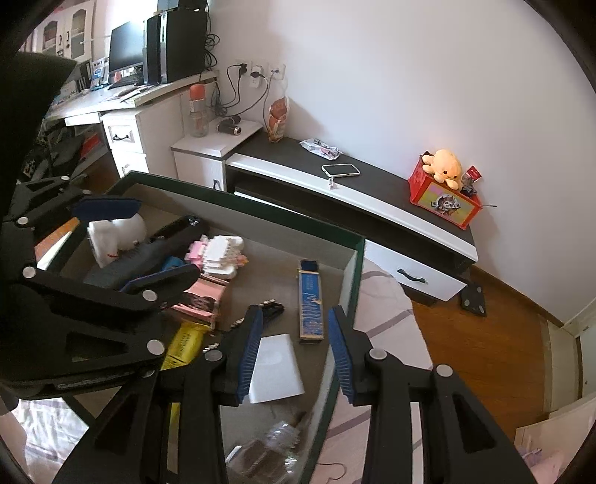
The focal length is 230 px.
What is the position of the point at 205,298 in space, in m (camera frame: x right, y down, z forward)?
(-0.069, 0.033, 0.169)

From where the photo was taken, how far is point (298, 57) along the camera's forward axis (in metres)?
0.732

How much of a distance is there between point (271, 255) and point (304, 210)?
2.302 feet

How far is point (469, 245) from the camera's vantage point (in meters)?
0.808

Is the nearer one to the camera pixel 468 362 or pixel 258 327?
pixel 258 327

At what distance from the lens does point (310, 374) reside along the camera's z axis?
0.168m

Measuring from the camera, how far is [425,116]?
2.455ft

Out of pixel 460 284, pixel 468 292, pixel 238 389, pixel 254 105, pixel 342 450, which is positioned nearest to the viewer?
pixel 238 389

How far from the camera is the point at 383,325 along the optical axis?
20.5 centimetres

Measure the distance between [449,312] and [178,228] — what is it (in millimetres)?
1357

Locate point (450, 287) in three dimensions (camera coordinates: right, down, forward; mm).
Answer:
(759, 156, 918)

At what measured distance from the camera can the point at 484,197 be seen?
87.9 cm

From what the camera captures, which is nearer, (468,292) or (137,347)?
(137,347)

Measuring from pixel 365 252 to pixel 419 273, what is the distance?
0.909ft

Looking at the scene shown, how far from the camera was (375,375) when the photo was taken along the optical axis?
0.072m

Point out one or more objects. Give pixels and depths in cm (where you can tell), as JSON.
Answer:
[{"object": "yellow pack", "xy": [184, 342], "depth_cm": 15.9}, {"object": "monitor", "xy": [126, 51]}, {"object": "narrow blue box", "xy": [311, 301], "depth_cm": 19.7}, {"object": "green-rimmed open box", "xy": [261, 212], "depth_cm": 21.1}, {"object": "white card", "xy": [275, 368], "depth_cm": 15.2}, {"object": "plush octopus", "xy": [444, 165], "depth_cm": 72.3}]

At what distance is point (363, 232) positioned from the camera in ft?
2.958
